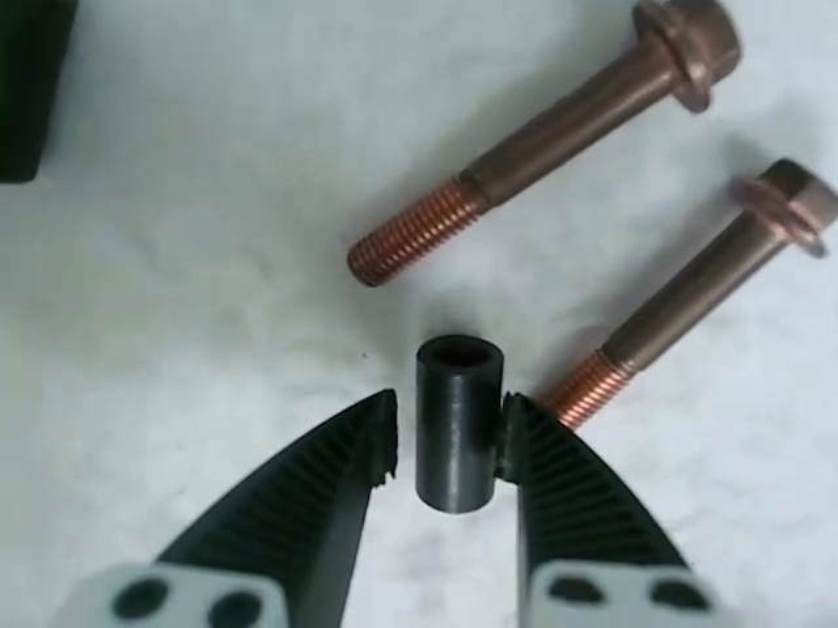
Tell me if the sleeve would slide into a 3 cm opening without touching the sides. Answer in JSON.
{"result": true}
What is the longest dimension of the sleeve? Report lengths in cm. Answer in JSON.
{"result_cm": 4}
